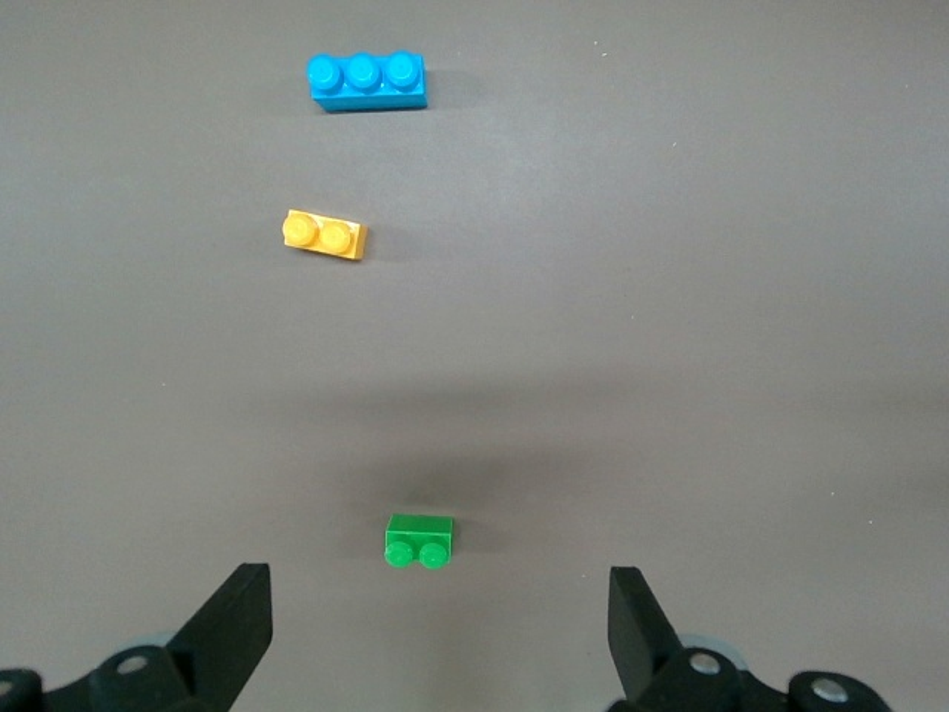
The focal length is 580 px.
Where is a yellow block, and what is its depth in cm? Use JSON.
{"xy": [318, 233], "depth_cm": 48.9}
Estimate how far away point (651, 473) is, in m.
0.578
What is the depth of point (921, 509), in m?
0.588
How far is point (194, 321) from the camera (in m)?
0.546
